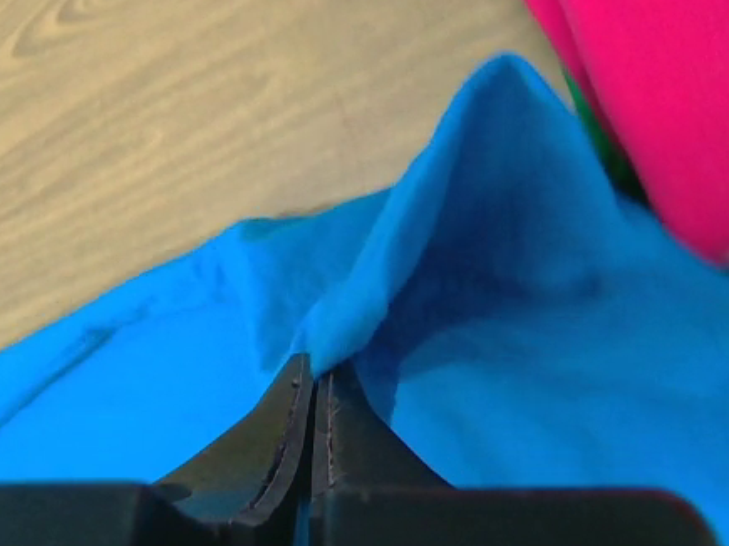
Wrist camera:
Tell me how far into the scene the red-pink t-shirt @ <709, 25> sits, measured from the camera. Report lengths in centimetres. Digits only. 14.0
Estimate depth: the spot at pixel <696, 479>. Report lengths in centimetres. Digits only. 20.2
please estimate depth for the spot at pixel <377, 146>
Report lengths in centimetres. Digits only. 24.7
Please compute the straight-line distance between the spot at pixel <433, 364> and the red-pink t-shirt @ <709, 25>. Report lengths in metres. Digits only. 0.140
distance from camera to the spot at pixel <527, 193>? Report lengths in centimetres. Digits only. 20.6
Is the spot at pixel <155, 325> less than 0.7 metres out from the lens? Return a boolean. true
